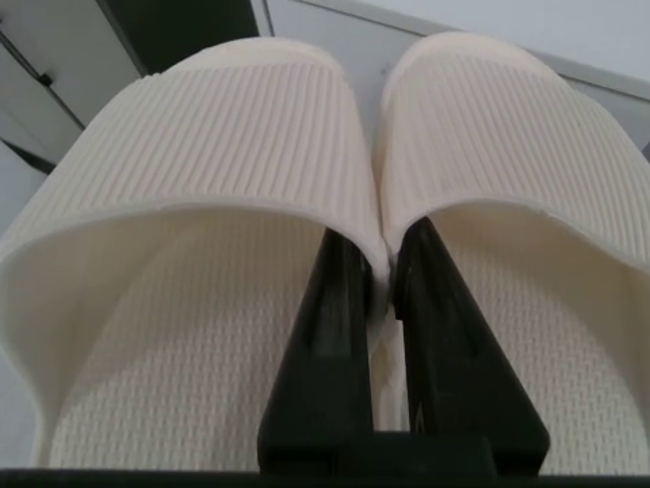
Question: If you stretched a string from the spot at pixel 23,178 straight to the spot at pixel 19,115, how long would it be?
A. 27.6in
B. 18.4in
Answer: A

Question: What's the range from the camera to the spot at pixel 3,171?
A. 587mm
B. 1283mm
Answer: B

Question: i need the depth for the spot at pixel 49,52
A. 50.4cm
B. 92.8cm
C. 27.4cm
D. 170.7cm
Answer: A

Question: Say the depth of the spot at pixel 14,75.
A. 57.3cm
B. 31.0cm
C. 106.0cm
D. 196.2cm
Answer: A

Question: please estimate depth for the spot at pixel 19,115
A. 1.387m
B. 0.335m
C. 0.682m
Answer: C

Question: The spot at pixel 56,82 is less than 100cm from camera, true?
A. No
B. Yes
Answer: B

